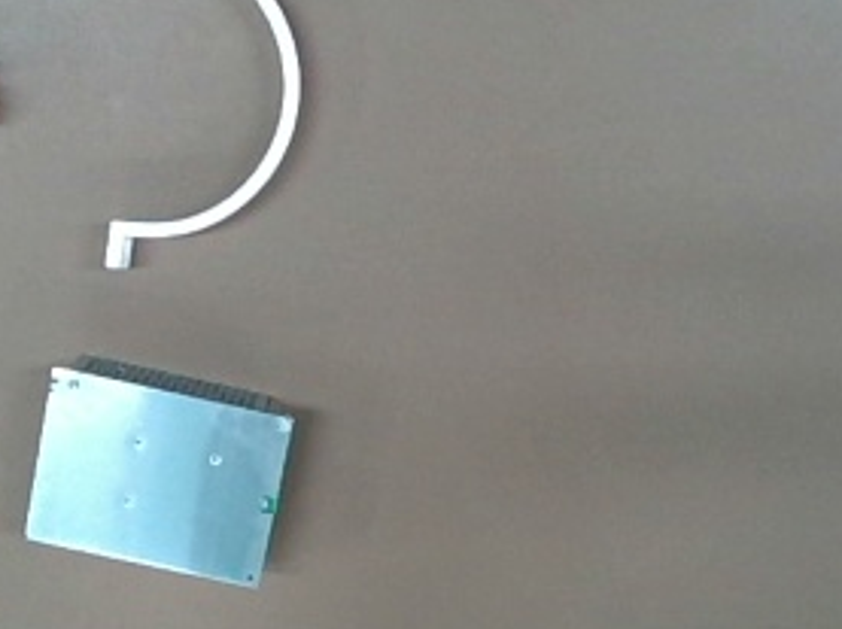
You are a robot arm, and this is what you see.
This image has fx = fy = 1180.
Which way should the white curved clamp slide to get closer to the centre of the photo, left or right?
Right.
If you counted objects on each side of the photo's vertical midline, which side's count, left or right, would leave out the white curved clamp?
Right.
